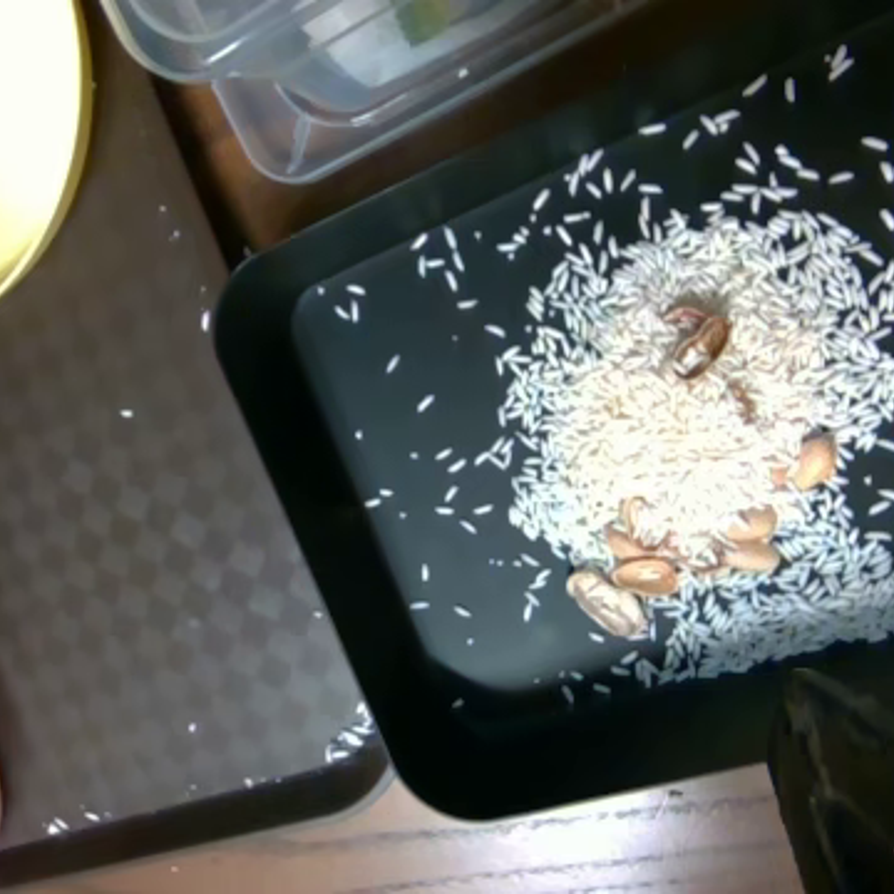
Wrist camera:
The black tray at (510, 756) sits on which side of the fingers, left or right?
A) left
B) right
B
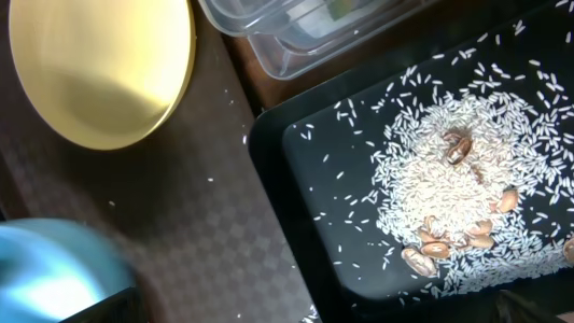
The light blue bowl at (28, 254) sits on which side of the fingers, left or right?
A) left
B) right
A
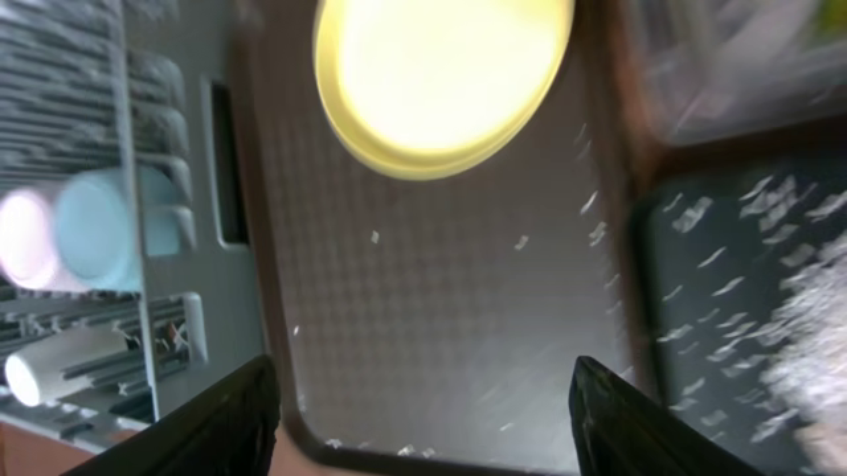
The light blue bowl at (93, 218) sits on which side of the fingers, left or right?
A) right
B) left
B
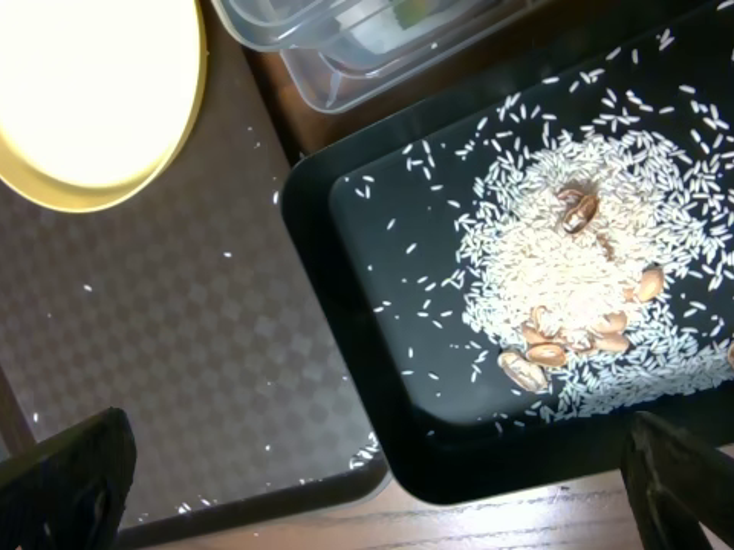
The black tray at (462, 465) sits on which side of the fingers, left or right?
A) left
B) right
B
